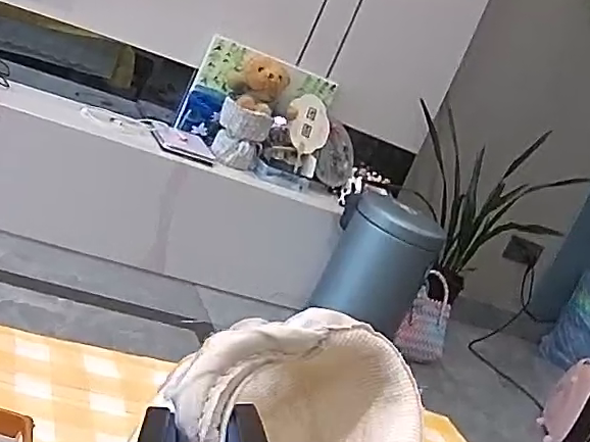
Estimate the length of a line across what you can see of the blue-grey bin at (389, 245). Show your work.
Real size ≈ 22.7 cm
Edges: (336, 245), (423, 280)
Size in pixels = √((423 − 336)² + (280 − 245)²) = 94 px
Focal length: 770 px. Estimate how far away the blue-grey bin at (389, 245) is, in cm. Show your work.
Distance = focal length × real size / size in pixels = 770 × 22.7 / 94 = 185.9 cm
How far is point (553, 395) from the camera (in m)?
1.945
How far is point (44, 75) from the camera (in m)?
1.858
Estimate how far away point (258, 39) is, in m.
1.943
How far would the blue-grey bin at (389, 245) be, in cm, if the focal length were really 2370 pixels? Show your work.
Distance = focal length × real size / size in pixels = 2370 × 22.7 / 94 = 572.3 cm
